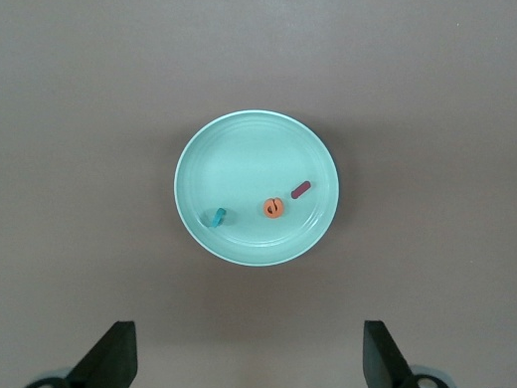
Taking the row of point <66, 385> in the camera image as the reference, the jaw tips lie above it.
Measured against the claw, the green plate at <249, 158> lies left.
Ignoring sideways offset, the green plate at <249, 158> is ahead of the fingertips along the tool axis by 31.6 centimeters.
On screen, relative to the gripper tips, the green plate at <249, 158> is higher.
